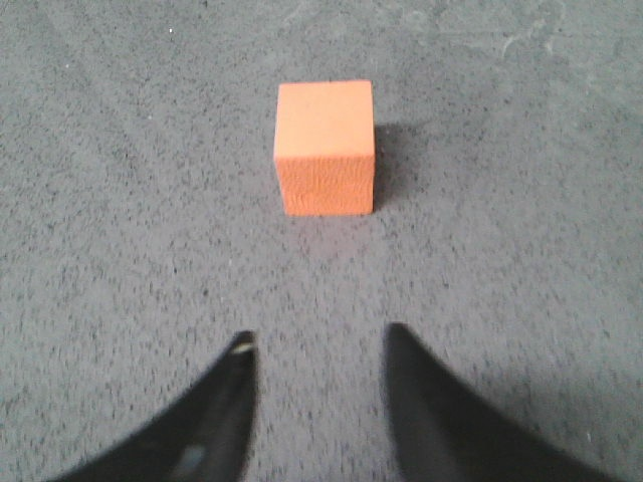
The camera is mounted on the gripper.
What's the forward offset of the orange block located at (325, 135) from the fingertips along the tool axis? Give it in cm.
19.8
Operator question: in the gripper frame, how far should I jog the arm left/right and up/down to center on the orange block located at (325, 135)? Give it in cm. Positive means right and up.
[-0.1, 2.0]
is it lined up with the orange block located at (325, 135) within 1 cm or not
no
